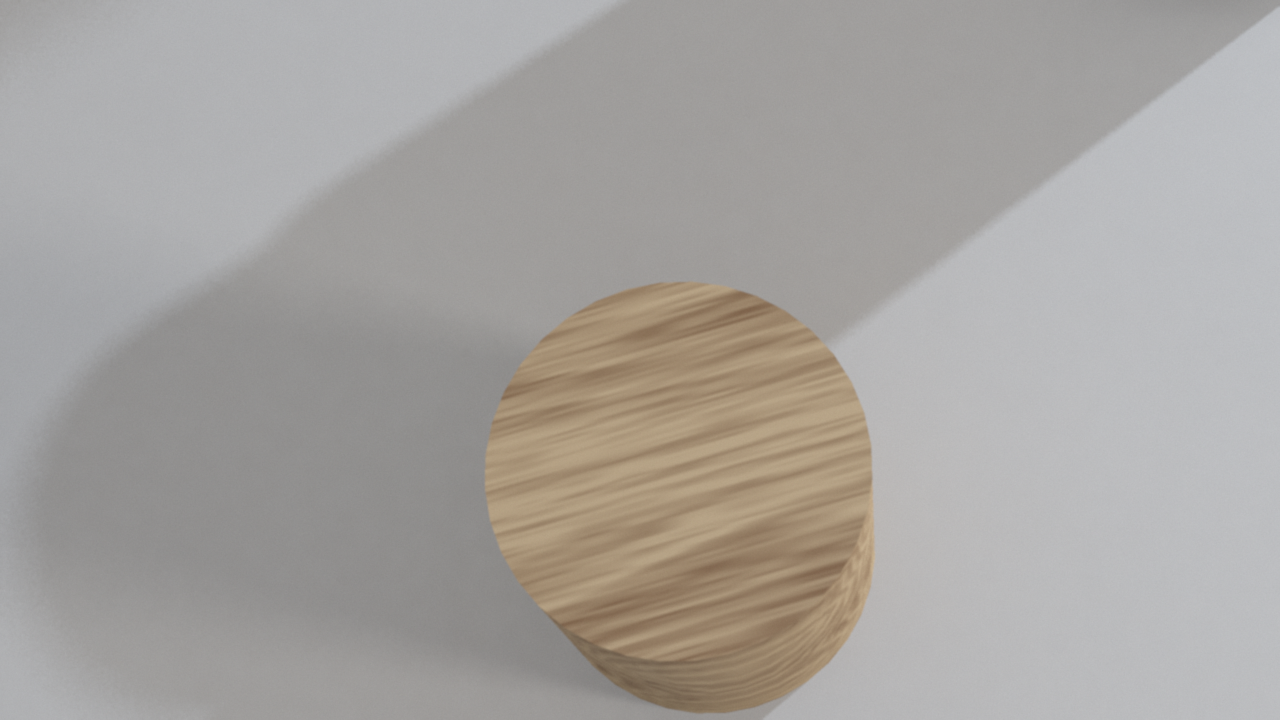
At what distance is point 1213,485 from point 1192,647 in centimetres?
2.5

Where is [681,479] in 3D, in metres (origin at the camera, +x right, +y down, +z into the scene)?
(0.005, 0.015, 0.289)

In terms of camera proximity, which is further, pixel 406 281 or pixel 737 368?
pixel 406 281

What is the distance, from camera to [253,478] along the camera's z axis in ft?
1.16

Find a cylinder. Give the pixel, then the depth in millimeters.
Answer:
(687, 494), 289 millimeters

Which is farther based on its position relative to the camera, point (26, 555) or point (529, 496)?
point (26, 555)

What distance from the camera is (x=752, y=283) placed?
35.3 cm

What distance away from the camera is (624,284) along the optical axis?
35.6cm

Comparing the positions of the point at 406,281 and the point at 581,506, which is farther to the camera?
the point at 406,281

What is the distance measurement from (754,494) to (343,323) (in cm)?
9.7

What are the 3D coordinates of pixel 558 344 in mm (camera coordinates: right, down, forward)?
(-11, -2, 296)

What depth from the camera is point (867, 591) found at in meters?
0.33

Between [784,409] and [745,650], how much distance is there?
0.03m

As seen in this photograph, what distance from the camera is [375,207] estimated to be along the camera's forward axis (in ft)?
1.19

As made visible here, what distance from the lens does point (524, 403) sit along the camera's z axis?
294 millimetres

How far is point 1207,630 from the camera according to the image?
13.04 inches

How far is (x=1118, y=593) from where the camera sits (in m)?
0.33

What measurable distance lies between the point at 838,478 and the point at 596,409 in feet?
0.11
